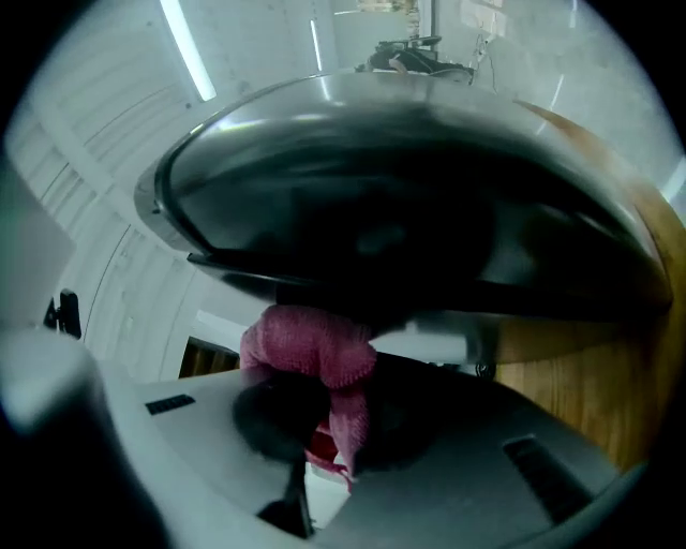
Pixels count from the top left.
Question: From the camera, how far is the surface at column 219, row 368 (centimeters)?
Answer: Somewhere near 143.8 centimeters.

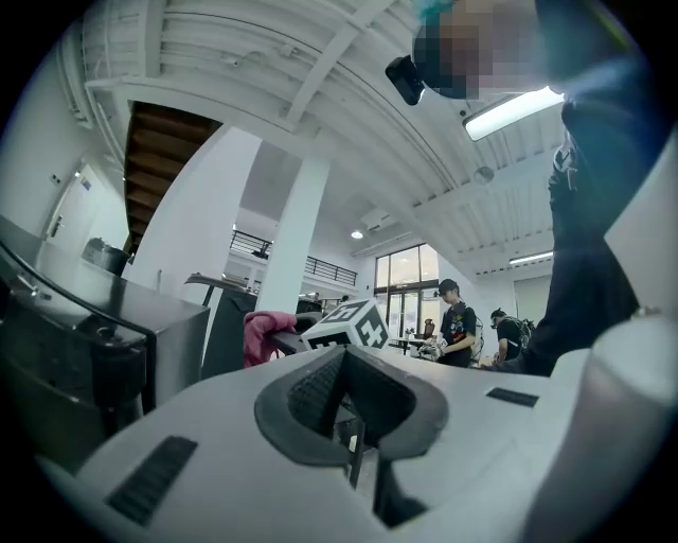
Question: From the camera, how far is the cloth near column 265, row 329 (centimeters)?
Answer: Somewhere near 21.9 centimeters.

